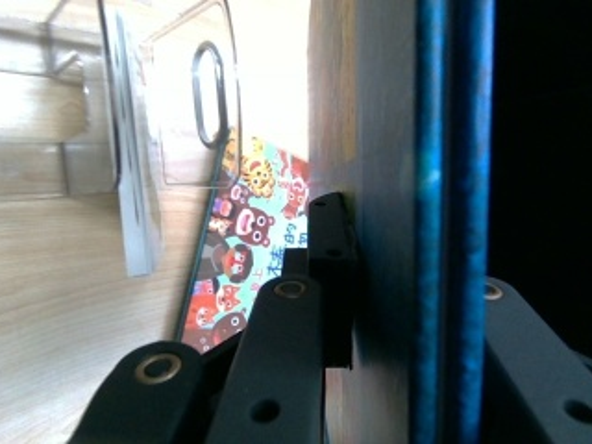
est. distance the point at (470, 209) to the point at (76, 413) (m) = 0.428
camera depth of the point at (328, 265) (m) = 0.086
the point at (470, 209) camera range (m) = 0.051
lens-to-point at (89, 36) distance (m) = 0.362
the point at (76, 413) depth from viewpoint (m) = 0.373
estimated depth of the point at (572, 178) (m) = 1.043
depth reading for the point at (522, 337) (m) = 0.061
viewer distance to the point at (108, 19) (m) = 0.255
